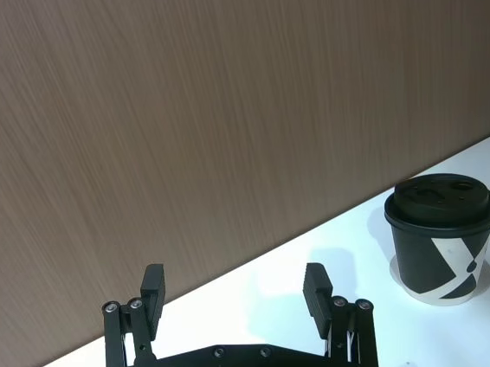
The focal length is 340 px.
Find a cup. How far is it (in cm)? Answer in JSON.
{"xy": [441, 215], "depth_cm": 27.6}
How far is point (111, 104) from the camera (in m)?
0.340
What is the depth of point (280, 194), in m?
0.464
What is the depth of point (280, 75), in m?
0.413
